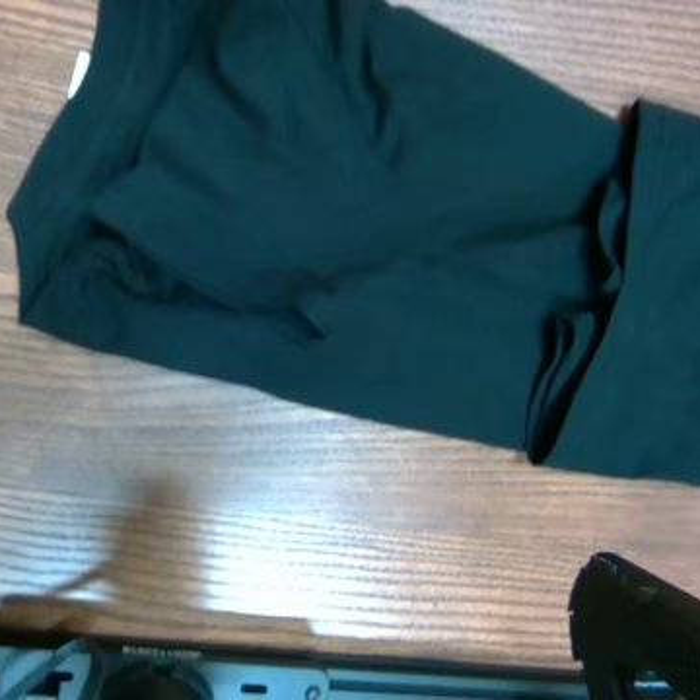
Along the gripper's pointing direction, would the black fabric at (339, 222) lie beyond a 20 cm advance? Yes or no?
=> Yes
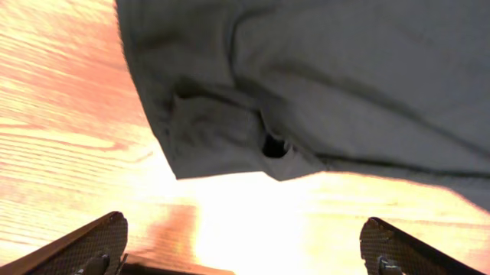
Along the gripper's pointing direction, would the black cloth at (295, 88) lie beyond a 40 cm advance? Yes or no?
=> No
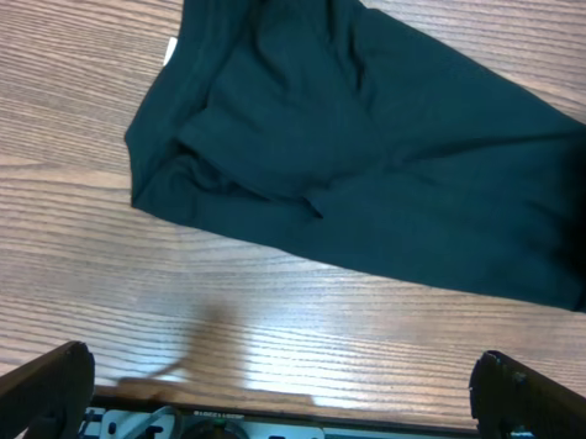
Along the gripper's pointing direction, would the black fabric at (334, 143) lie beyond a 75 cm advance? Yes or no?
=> No
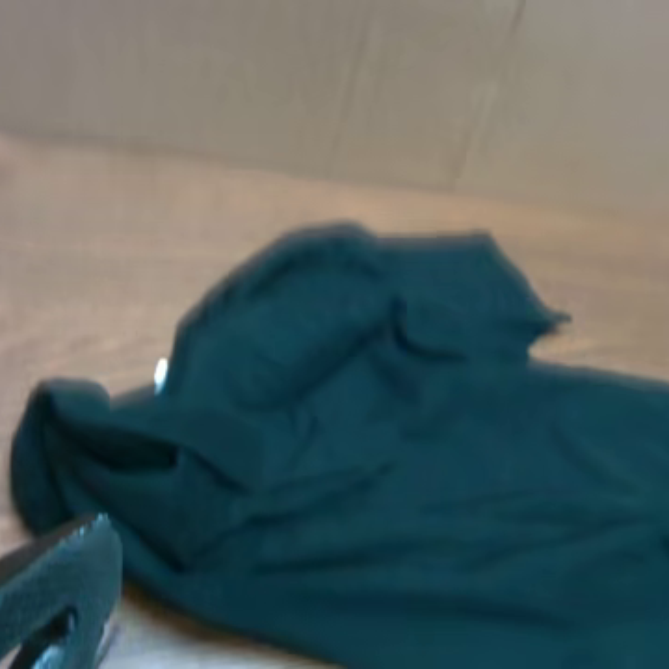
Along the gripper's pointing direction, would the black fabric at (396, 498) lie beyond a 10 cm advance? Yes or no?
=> Yes
